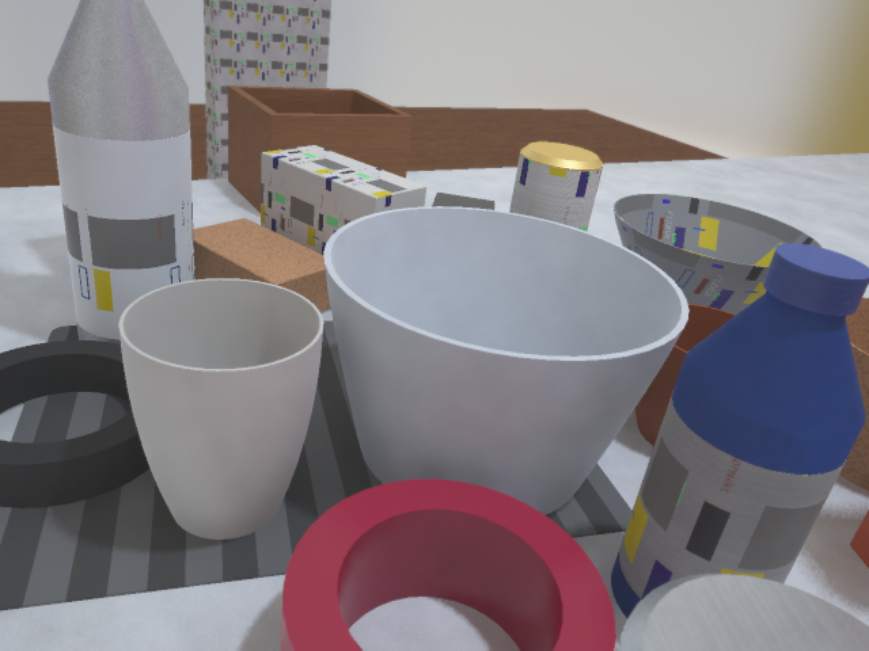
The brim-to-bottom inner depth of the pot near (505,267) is 0.10 m.
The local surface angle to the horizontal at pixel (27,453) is 0°.
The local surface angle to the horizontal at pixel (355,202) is 90°.
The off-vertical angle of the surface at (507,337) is 14°.
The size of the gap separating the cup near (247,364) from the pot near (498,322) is 0.01 m.
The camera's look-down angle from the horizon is 27°.
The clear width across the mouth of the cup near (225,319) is 0.07 m.
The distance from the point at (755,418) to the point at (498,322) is 0.21 m.
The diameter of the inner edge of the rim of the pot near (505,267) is 0.17 m.
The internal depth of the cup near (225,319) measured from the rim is 0.09 m.
